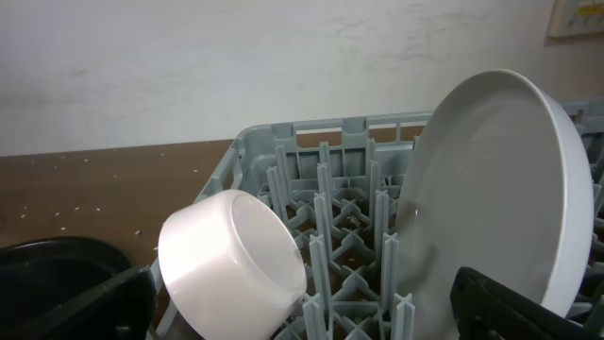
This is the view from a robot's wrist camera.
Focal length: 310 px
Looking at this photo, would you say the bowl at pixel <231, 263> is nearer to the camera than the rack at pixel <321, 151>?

Yes

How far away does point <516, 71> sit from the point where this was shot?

Roughly 54.2 centimetres

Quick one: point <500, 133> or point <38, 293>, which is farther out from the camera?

Point <38, 293>

